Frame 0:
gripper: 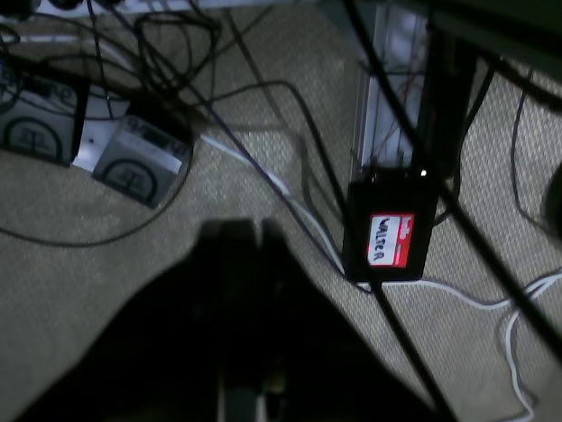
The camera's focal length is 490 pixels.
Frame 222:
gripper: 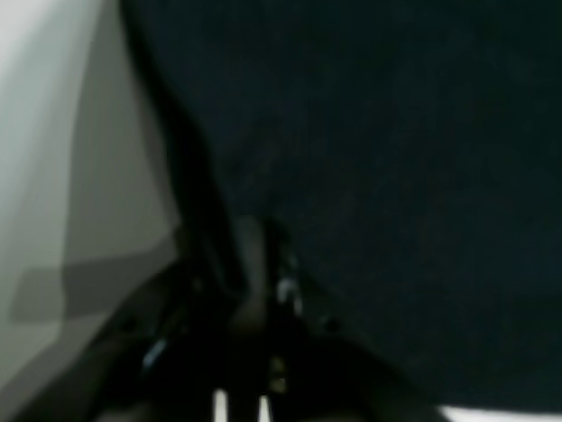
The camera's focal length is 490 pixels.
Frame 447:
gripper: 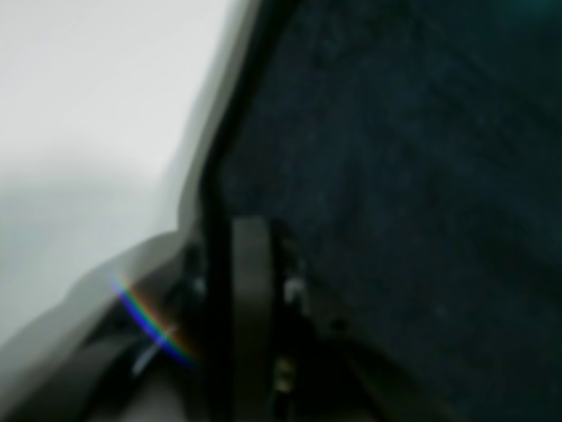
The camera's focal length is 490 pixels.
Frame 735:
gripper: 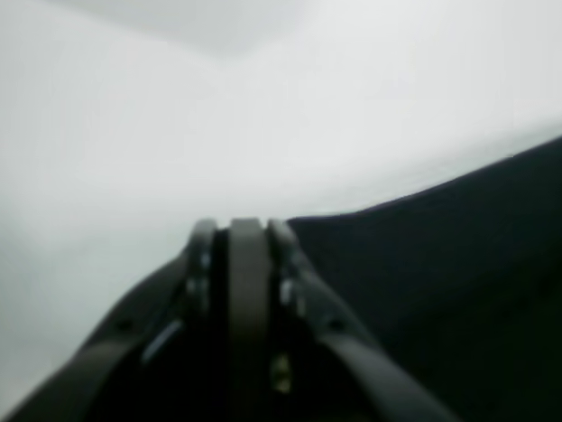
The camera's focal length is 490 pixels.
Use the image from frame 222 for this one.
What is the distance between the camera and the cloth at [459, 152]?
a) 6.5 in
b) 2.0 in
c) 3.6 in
a) 6.5 in
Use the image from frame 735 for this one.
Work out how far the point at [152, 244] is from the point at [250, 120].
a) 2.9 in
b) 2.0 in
a) 2.9 in
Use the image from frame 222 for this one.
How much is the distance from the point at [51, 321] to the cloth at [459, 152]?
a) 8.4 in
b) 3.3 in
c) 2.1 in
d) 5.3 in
d) 5.3 in
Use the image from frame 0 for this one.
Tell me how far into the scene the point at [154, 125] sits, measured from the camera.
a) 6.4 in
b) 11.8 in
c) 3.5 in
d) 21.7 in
d) 21.7 in
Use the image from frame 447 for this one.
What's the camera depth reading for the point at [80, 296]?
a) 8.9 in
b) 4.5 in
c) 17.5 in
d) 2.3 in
b) 4.5 in
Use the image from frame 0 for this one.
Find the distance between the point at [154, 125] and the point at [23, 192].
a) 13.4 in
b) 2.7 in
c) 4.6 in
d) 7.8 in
d) 7.8 in
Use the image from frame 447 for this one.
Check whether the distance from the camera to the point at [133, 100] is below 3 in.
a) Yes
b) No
b) No
